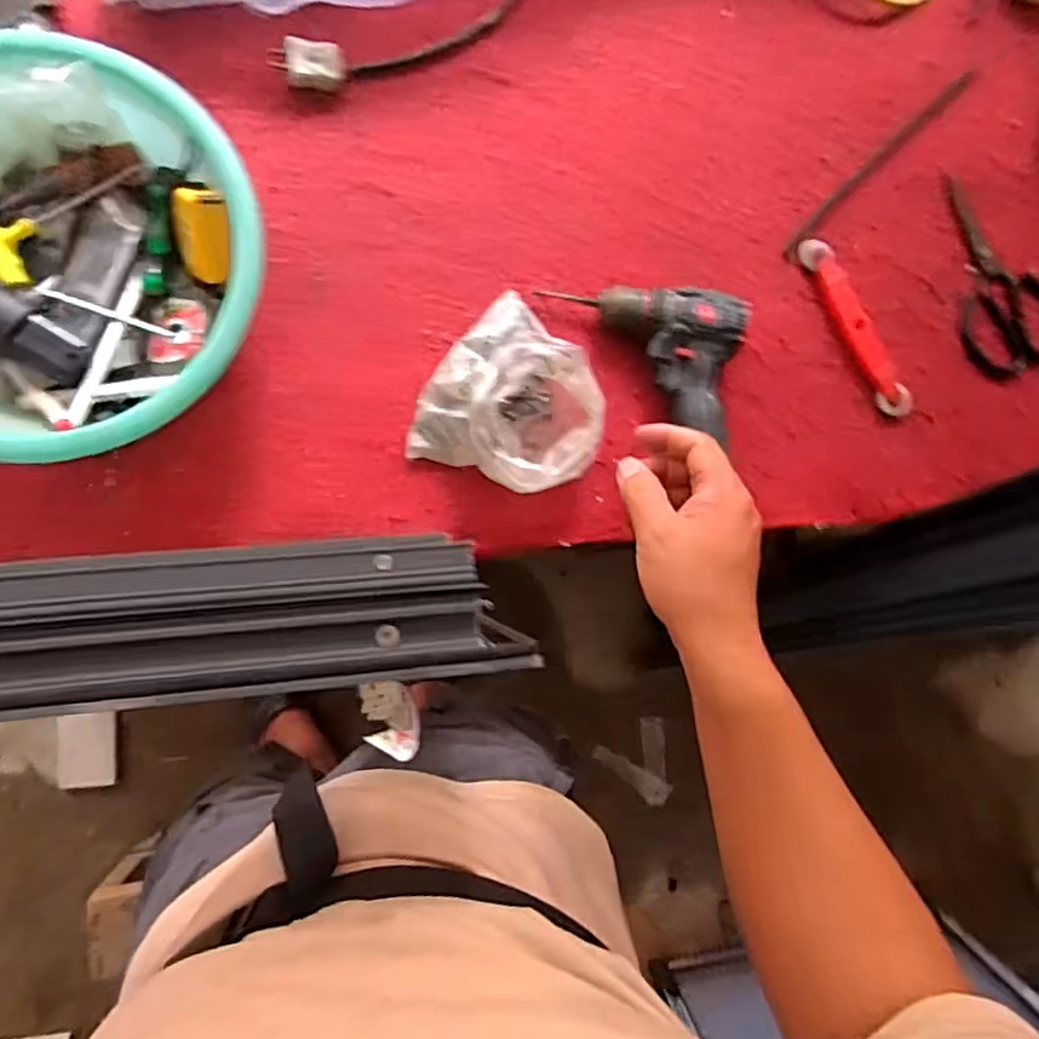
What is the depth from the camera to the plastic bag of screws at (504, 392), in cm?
60.9
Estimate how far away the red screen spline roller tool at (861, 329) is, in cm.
69.2
